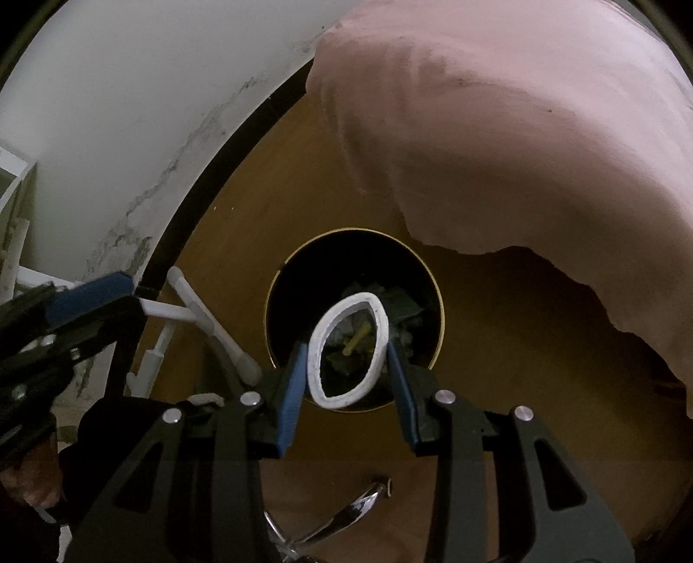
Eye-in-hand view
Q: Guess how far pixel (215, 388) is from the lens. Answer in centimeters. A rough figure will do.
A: 62 cm
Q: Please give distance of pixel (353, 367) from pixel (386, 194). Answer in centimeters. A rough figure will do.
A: 30 cm
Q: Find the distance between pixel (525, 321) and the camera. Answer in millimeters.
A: 465 mm
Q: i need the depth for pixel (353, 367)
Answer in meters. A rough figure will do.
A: 0.46 m
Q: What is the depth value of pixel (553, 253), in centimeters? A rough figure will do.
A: 25 cm
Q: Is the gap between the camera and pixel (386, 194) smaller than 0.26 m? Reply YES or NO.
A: NO
